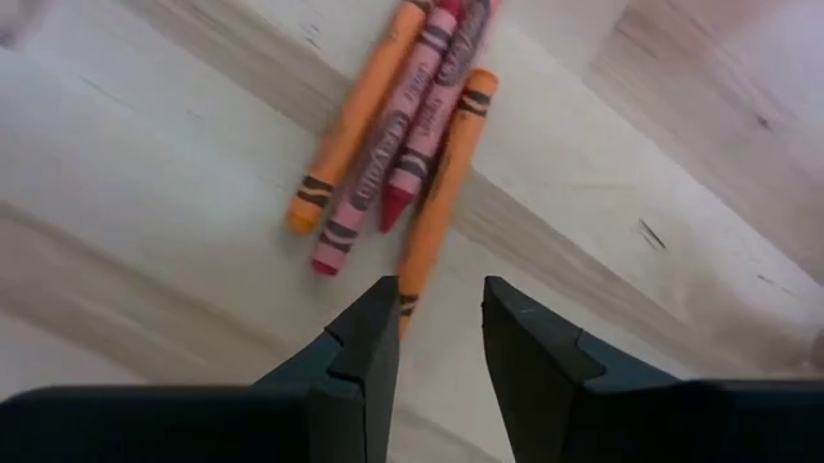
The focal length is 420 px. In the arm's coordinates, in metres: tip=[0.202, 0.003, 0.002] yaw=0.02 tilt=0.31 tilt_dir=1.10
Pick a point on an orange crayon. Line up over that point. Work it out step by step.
Orange crayon: at (428, 236)
Where the gripper would land: (433, 284)
Gap right in the image ~ -0.004 m
Gap up in the image ~ 0.016 m
Image right, in the arm's axes = (cos(yaw), sin(yaw)) = (cos(0.02), sin(0.02)) = (1.000, 0.020)
Image up, in the arm's axes = (-sin(yaw), cos(yaw)) = (-0.020, 1.000)
Move = gap right * image right + gap up * image up = -0.004 * (1.000, 0.020) + 0.016 * (-0.020, 1.000) = (-0.004, 0.016) m
Goal = tip + move = (0.202, 0.003) + (-0.004, 0.016) = (0.198, 0.019) m
Distance to move = sqrt((-0.004)**2 + 0.016**2) = 0.016 m
Lined up to begin with (within 0.02 m)? 0.016 < 0.02, so yes
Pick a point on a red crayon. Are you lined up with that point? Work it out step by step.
Red crayon: at (339, 236)
Where the gripper would land: (433, 284)
Gap right in the image ~ -0.029 m
Gap up in the image ~ 0.017 m
Image right, in the arm's axes = (cos(yaw), sin(yaw)) = (cos(0.02), sin(0.02)) = (1.000, 0.020)
Image up, in the arm's axes = (-sin(yaw), cos(yaw)) = (-0.020, 1.000)
Move = gap right * image right + gap up * image up = -0.029 * (1.000, 0.020) + 0.017 * (-0.020, 1.000) = (-0.029, 0.016) m
Goal = tip + move = (0.202, 0.003) + (-0.029, 0.016) = (0.173, 0.019) m
Distance to move = sqrt((-0.029)**2 + 0.016**2) = 0.033 m
Lined up (within 0.02 m)? 0.033 >= 0.02, so no
